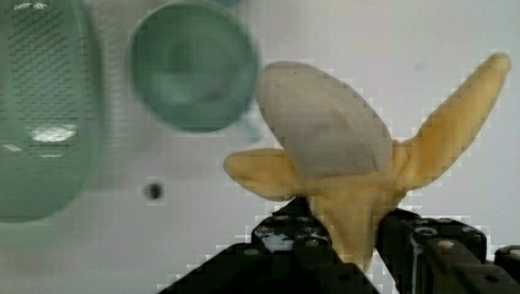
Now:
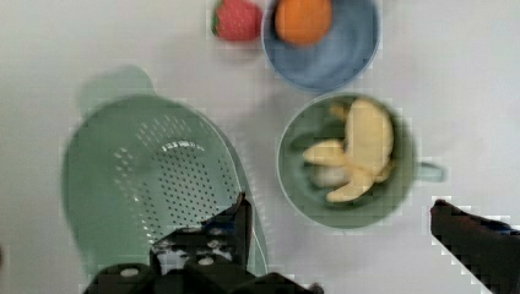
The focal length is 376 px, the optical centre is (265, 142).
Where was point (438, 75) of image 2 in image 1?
out of view
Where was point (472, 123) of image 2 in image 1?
out of view
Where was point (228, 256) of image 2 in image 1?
on the gripper
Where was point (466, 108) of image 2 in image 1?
out of view
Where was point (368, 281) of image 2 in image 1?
out of view
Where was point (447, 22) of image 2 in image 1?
out of view
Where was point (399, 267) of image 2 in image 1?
out of view
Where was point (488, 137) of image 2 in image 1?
out of view
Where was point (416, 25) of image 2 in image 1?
out of view
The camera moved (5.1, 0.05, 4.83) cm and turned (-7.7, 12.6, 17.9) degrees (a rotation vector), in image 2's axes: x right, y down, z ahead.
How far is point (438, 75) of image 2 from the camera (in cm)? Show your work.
Match in image 1: out of view, so can't triangulate
Estimated depth: about 42.0 cm
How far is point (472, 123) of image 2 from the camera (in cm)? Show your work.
Match in image 1: out of view, so can't triangulate
Estimated depth: about 42.0 cm
